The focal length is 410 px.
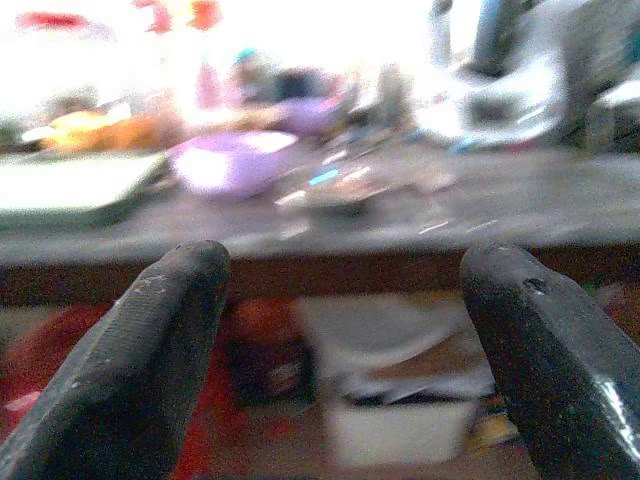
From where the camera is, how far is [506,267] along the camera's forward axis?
3.17 inches

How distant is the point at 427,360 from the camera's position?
0.882 m

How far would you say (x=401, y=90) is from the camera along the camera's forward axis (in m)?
0.962

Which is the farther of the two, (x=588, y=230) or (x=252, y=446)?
(x=252, y=446)

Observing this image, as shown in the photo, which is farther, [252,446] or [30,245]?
[252,446]

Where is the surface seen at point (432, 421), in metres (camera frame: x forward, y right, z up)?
(0.859, 0.236, -0.382)

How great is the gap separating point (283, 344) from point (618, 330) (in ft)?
3.127

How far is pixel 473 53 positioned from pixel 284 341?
738mm

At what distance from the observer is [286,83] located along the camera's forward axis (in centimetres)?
93.8

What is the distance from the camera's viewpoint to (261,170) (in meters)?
0.464

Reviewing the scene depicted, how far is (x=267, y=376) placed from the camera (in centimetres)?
101.7

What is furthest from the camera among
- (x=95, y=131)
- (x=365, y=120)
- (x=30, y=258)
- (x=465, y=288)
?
(x=365, y=120)

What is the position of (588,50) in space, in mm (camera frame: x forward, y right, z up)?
(876, 583, 418)

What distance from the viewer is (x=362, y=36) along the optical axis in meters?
0.924

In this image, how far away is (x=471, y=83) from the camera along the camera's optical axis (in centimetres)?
77.0

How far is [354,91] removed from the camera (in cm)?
94.2

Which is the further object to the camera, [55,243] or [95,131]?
[95,131]

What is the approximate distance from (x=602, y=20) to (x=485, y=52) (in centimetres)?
30.2

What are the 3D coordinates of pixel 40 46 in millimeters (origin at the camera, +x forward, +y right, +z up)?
(826, -573, 400)

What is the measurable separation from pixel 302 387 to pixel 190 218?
71.9 centimetres

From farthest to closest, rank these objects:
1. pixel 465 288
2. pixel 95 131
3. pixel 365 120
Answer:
pixel 365 120 → pixel 95 131 → pixel 465 288

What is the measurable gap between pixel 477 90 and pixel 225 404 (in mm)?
825
